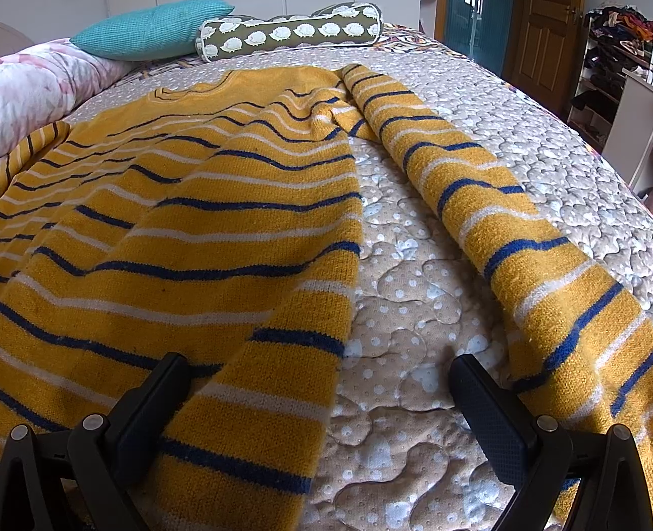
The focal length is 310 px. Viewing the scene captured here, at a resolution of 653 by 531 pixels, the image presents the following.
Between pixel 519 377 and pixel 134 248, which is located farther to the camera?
pixel 134 248

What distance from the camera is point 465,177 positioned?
136 millimetres

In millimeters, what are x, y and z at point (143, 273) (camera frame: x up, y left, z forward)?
(-3, 83, 123)

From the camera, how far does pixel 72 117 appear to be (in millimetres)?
414

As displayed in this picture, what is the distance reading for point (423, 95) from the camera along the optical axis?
0.307m

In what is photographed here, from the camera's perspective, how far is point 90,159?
9.18 inches

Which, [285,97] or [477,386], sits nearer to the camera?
[477,386]

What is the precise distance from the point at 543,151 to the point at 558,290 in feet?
0.672

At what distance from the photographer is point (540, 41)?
160.3 cm

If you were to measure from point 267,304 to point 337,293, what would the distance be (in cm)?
2.9

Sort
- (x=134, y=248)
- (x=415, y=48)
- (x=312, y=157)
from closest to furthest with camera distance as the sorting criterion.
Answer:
(x=134, y=248), (x=312, y=157), (x=415, y=48)

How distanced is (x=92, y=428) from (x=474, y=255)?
0.142 meters

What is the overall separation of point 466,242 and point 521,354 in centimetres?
5.1

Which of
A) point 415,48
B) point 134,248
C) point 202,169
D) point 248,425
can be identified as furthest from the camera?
point 415,48

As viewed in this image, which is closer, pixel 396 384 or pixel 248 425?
pixel 248 425

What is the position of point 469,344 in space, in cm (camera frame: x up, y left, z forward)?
(-3.2, -5.7, 11.2)

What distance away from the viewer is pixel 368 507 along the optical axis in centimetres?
7.5

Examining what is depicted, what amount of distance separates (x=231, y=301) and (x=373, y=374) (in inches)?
2.41

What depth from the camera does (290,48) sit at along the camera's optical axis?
54.5 cm

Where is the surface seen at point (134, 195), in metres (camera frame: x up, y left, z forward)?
(0.044, 0.121, 0.165)

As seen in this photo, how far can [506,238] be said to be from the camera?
10.6cm

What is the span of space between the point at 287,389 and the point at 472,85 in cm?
46.2

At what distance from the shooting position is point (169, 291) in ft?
0.395
